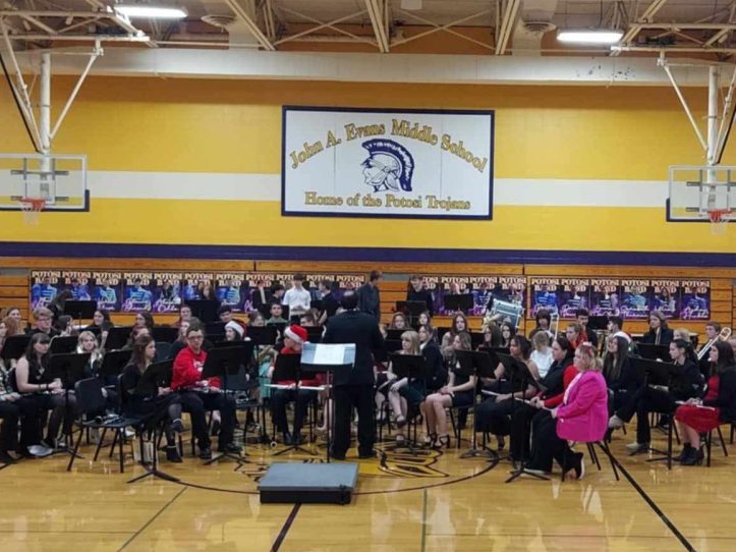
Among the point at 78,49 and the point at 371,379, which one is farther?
the point at 78,49

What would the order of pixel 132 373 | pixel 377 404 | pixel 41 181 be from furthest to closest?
pixel 41 181
pixel 377 404
pixel 132 373

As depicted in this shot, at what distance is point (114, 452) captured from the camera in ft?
34.8

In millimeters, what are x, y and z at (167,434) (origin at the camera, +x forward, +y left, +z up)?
(10252, 2214, -1756)

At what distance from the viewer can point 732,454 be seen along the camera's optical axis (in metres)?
10.5

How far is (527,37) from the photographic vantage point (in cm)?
1789

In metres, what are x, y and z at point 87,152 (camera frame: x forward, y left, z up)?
(19.87, 5.98, 2.64)

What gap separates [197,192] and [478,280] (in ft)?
20.8

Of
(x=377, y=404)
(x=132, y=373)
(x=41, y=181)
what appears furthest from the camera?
(x=41, y=181)

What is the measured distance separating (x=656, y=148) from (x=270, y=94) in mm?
8436

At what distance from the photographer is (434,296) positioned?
62.9ft

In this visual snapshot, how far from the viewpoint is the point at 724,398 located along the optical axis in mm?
9773

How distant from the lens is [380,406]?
468 inches

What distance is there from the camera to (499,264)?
1944 centimetres

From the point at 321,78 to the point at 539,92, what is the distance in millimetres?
4728

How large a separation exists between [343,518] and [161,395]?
294 cm

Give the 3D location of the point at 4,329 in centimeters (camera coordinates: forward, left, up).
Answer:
(1171, 453, -67)

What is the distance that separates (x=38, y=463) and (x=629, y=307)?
1302 cm

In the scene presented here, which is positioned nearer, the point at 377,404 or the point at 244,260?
the point at 377,404

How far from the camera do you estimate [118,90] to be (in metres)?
19.8

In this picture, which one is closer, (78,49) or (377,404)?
(377,404)

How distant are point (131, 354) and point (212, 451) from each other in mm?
1420

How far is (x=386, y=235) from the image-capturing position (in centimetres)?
1971
